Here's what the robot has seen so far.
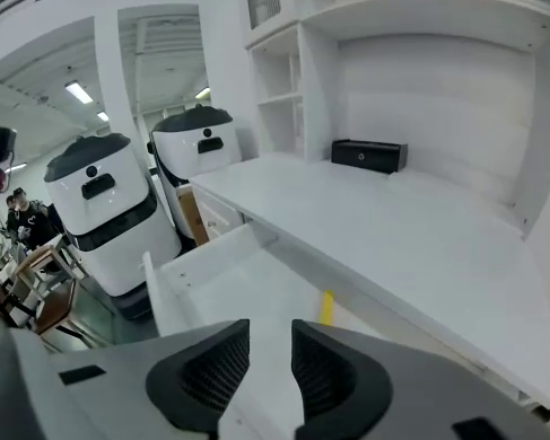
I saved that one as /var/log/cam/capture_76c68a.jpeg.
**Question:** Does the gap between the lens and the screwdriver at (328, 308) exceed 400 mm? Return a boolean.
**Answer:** false

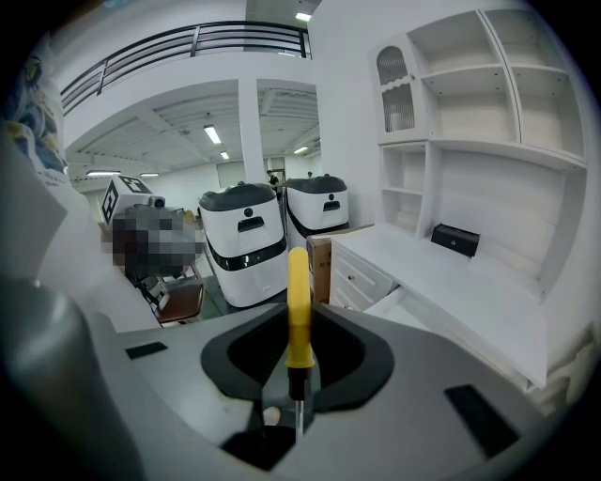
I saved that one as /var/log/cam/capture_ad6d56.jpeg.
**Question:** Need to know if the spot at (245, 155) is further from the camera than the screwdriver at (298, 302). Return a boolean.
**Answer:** true

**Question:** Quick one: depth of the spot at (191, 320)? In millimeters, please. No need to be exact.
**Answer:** I'd say 654 mm.

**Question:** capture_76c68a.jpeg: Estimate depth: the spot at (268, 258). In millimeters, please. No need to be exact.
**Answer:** About 378 mm.

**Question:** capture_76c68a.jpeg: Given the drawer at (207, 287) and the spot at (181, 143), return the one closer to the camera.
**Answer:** The drawer at (207, 287) is in front.

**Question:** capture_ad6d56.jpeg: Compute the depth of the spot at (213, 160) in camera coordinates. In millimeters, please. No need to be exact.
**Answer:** Around 3700 mm.

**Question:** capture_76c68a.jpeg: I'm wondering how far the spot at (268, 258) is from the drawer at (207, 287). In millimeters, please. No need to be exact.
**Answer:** I'd say 147 mm.

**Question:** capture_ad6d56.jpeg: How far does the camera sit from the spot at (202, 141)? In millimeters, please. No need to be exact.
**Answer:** Roughly 2777 mm from the viewpoint.

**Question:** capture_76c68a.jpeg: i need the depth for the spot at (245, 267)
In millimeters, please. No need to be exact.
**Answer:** 360 mm from the camera.

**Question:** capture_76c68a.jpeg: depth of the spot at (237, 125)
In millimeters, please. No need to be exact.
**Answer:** Approximately 1262 mm.

